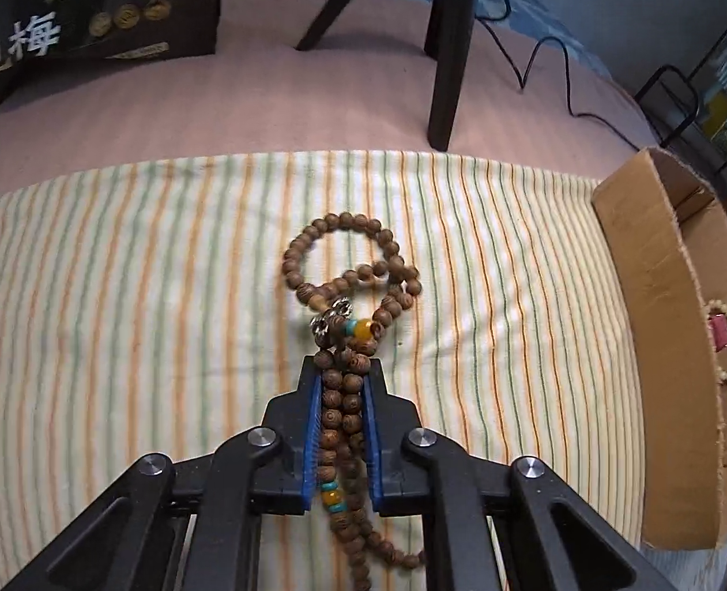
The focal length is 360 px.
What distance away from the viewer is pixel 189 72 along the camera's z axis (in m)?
0.176

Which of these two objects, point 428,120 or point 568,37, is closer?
point 428,120

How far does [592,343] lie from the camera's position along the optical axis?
168 millimetres

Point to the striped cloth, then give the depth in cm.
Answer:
(106, 318), 11.4 cm

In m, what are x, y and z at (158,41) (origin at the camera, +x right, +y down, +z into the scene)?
(-0.130, -0.164, 0.157)

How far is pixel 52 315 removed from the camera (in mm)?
106

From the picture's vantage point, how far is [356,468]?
0.374ft

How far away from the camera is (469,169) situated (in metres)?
0.187

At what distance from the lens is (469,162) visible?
18.7 cm

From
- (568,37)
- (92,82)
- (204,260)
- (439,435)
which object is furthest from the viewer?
(568,37)

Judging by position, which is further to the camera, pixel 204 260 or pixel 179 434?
pixel 204 260

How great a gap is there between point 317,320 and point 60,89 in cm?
24.4

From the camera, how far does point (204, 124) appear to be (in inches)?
6.36

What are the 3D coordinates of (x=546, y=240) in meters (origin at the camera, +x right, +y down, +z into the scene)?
(0.107, -0.030, 0.186)

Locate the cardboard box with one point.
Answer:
(660,283)

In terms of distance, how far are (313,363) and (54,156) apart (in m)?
0.184

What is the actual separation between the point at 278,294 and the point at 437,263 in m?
0.072

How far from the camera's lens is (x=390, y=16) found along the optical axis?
0.262 meters

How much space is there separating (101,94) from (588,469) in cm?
35.7

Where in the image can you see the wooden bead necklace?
[345, 312]
